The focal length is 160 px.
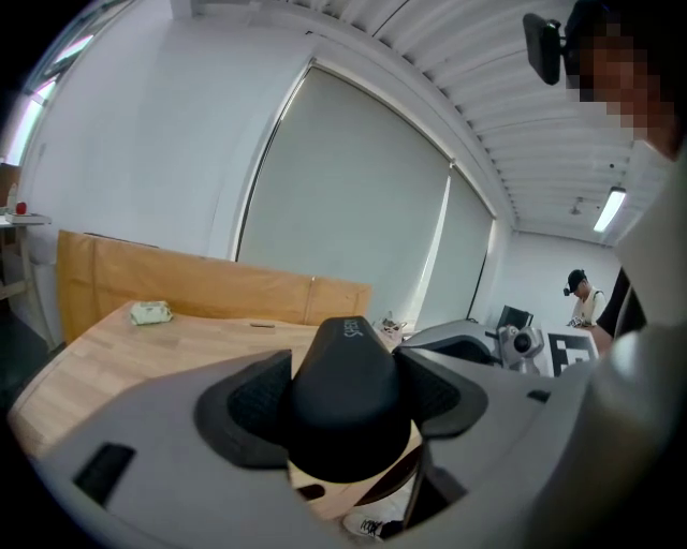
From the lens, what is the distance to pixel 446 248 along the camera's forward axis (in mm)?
1663

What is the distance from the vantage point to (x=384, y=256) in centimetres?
130.3

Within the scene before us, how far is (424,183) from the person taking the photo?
132.7 cm

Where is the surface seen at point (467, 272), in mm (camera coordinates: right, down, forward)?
(1817, 13, 2050)

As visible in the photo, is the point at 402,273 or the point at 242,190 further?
the point at 402,273

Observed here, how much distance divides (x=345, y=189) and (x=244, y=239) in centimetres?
72.0

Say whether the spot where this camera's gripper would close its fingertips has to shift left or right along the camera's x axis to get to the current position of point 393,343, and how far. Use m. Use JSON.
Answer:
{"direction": "right", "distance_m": 0.270}

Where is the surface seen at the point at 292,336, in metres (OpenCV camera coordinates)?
(-0.233, 0.291, 0.687)

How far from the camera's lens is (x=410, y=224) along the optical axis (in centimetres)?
134.9

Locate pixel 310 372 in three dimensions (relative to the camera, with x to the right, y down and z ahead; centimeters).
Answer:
(-2.0, 6.2, 8.9)

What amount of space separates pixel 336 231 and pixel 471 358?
1027mm

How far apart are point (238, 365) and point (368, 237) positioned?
1192 millimetres

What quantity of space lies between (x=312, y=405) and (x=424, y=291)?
1.810 m

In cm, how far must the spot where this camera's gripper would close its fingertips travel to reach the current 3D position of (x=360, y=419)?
5.1

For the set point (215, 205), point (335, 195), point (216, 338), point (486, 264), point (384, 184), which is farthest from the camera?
point (486, 264)

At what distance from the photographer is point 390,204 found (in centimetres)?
121.2

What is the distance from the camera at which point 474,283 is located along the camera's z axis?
227.2 cm

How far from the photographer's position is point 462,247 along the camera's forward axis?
1.831 metres

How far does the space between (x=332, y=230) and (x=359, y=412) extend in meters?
1.057

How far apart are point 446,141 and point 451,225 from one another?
3.058ft

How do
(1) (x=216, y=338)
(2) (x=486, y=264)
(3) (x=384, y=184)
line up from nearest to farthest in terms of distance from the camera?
(1) (x=216, y=338) → (3) (x=384, y=184) → (2) (x=486, y=264)

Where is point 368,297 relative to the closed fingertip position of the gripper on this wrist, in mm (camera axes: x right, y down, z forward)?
(153, 114, 933)

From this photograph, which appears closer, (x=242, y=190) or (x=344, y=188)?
(x=242, y=190)

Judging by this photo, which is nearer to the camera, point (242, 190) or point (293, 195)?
point (242, 190)

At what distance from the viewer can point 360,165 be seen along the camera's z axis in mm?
1035

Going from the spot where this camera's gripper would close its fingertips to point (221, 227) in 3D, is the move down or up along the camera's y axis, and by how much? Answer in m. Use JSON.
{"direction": "up", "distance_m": 0.252}

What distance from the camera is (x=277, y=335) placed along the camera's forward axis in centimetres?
65.9
